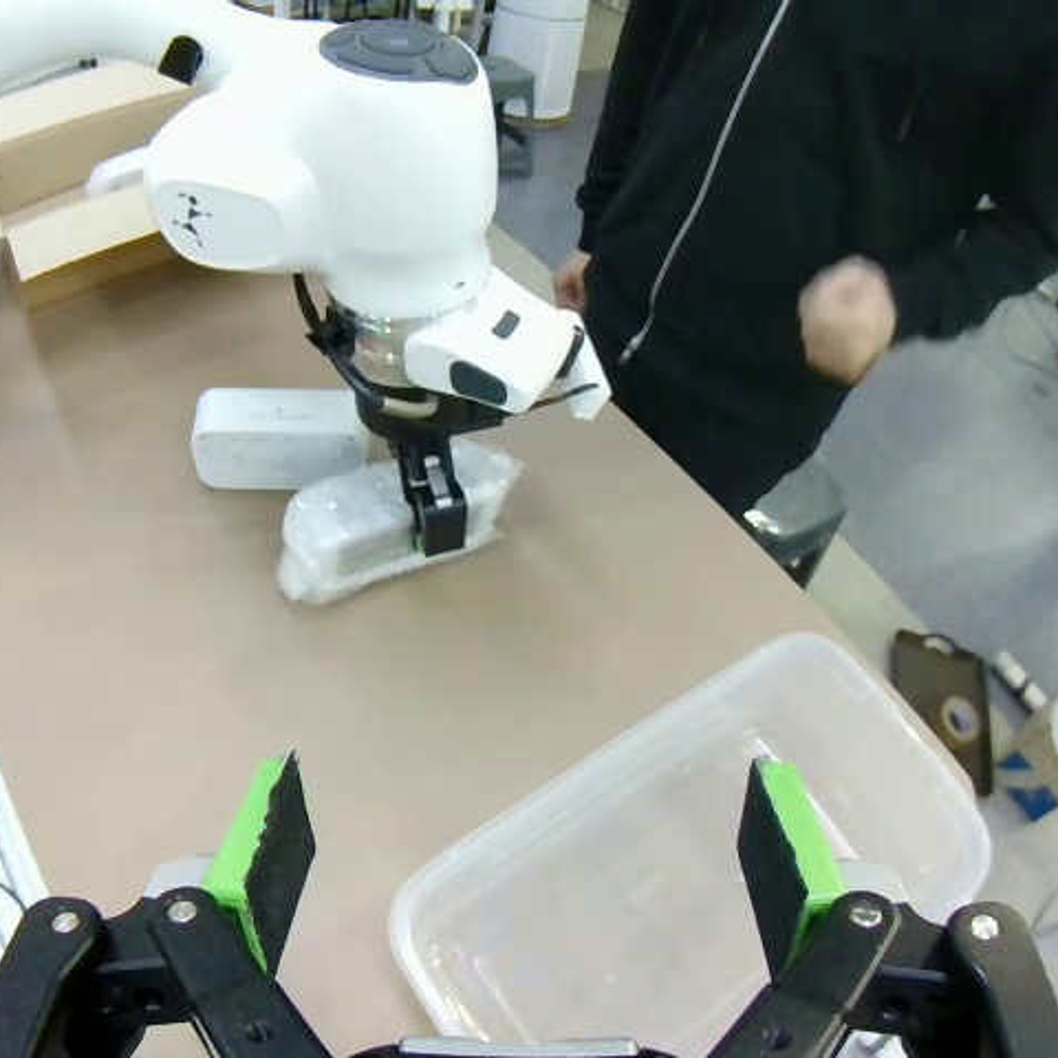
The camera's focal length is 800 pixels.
Longest side of the white block at x=261, y=439 — how long? Reply in plain English. It's about 13.3 cm long.
Compared to 10 cm, is the white block at x=261, y=439 wider? Reply YES or NO. NO
Depth estimate for the white block at x=261, y=439, please. Reply in plain English. 57.7 cm or so.
